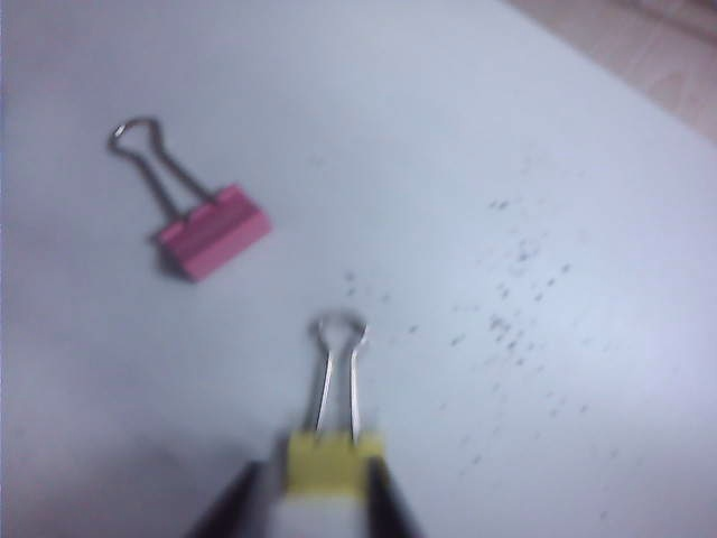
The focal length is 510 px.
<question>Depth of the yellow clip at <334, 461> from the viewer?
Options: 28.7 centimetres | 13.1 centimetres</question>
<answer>13.1 centimetres</answer>
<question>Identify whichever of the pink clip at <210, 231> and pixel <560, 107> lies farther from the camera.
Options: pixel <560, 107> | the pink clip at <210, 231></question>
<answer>pixel <560, 107></answer>
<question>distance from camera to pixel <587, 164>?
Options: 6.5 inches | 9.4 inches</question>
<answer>6.5 inches</answer>
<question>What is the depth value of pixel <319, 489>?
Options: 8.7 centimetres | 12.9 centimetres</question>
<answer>12.9 centimetres</answer>
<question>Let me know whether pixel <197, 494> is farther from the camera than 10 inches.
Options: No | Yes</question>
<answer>No</answer>
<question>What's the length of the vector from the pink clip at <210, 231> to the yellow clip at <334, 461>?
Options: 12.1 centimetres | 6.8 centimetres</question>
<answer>6.8 centimetres</answer>
